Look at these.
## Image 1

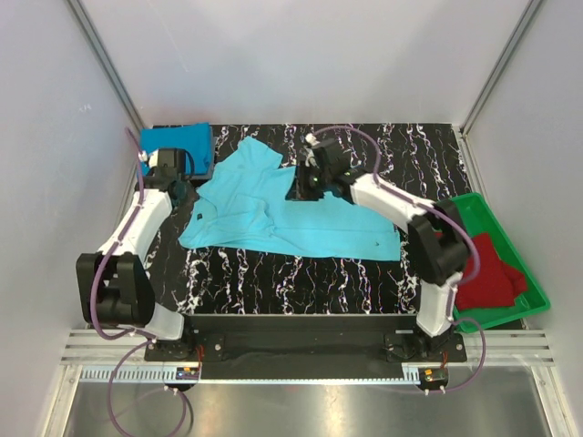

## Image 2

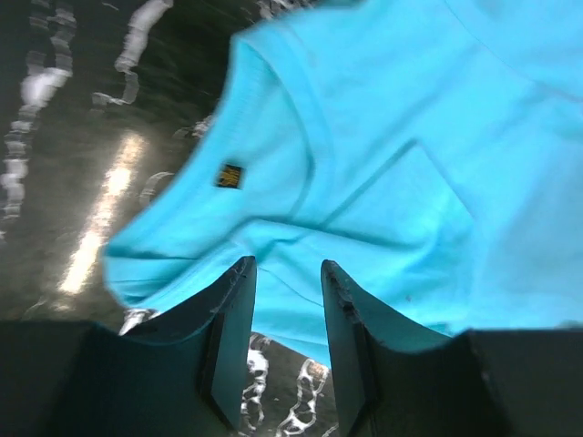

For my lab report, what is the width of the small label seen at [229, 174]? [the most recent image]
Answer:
around 1.4 cm
